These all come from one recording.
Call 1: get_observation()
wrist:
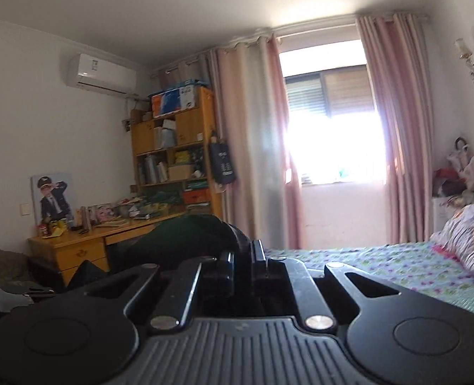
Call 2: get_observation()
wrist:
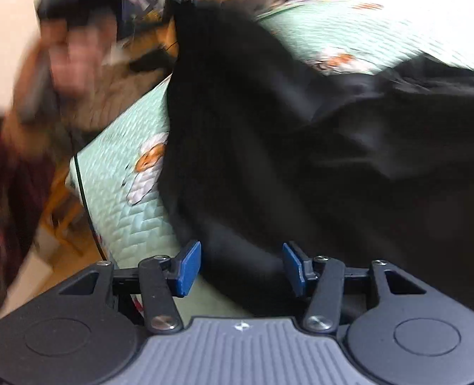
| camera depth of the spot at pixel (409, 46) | 0.33m |
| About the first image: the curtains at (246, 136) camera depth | 2.54m |
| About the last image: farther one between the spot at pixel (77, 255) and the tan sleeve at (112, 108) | The spot at pixel (77, 255) |
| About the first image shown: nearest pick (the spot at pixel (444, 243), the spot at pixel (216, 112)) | The spot at pixel (444, 243) |
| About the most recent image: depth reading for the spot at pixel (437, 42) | 0.30m |
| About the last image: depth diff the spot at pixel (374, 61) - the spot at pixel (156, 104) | -0.31m |
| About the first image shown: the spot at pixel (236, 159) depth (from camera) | 2.61m |
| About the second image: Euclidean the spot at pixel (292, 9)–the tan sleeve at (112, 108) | 0.95m |
